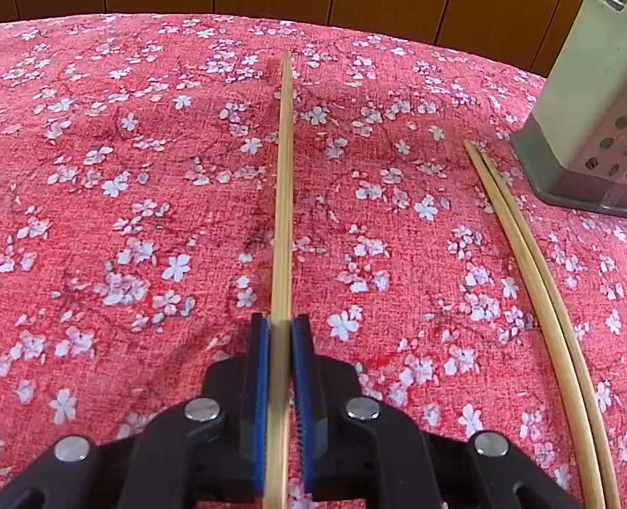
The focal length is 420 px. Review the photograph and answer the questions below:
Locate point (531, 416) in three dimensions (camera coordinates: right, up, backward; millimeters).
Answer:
(78, -58, -126)

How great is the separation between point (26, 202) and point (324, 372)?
0.445 ft

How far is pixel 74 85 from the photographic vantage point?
0.187 m

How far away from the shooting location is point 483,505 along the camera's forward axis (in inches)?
2.18

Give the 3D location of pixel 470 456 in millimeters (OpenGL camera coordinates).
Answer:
(29, -37, -66)

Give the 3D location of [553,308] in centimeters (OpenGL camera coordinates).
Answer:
(9.8, -2.3, -15.0)

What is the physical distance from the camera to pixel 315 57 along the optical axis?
0.773ft

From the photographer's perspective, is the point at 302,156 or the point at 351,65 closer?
the point at 302,156

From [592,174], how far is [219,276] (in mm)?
193

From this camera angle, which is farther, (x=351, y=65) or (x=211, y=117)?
(x=351, y=65)

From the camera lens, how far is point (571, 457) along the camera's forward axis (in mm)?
118

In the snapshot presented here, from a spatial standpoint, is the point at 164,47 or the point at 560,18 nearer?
the point at 164,47

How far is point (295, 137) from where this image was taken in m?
0.187

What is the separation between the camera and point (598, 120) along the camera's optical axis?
0.508ft

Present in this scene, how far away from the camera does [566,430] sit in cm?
12.4

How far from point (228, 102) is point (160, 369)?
134 millimetres

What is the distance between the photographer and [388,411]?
7.9 centimetres

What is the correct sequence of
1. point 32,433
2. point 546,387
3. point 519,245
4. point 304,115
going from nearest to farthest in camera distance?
point 32,433 → point 546,387 → point 519,245 → point 304,115

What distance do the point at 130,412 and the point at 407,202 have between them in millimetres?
134

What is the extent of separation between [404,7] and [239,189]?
1.314 metres

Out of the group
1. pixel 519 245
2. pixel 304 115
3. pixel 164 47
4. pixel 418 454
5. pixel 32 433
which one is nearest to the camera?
pixel 418 454

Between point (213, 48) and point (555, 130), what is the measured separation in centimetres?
20.1

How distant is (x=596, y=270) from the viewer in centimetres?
17.2
